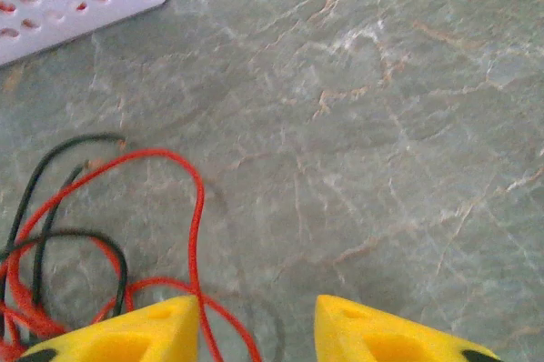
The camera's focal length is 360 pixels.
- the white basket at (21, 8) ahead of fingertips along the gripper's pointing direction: 127 mm
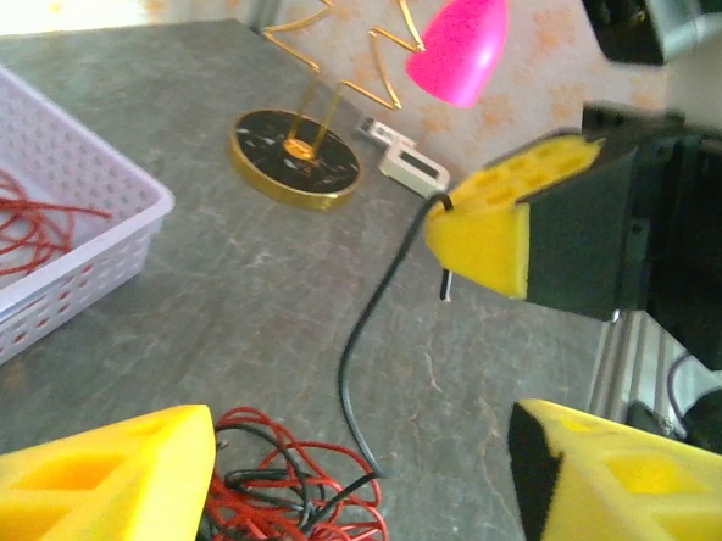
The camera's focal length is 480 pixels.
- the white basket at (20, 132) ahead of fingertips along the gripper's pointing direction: 290 mm
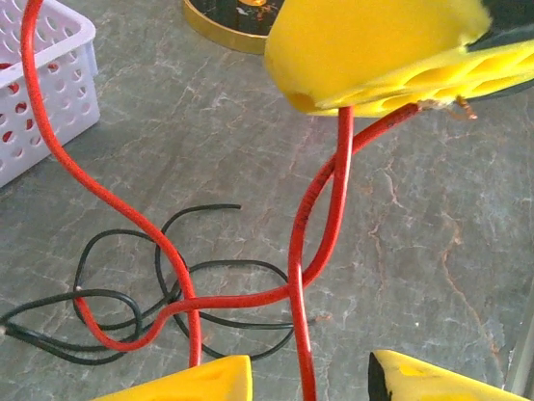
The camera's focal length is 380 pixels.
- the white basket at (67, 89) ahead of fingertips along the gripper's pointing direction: 203 mm
